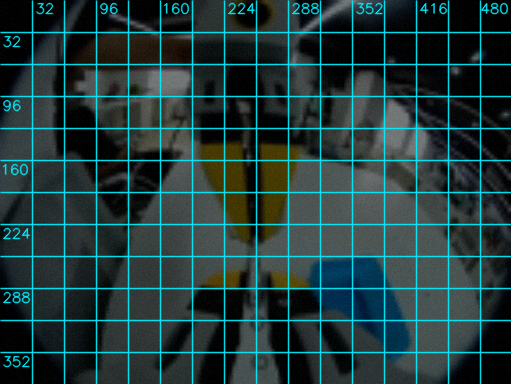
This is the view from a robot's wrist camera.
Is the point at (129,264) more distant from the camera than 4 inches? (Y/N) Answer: Y
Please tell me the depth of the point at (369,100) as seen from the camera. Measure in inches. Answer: 108.8 inches
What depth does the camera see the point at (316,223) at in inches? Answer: 12.9 inches
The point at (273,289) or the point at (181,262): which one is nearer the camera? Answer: The point at (273,289)
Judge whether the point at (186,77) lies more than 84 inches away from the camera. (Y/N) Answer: Y
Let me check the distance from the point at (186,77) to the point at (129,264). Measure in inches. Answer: 176.1 inches
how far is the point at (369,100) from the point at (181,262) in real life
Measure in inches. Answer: 170.5 inches
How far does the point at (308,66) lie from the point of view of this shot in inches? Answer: 119.8 inches
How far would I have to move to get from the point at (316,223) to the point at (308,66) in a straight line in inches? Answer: 169.0 inches
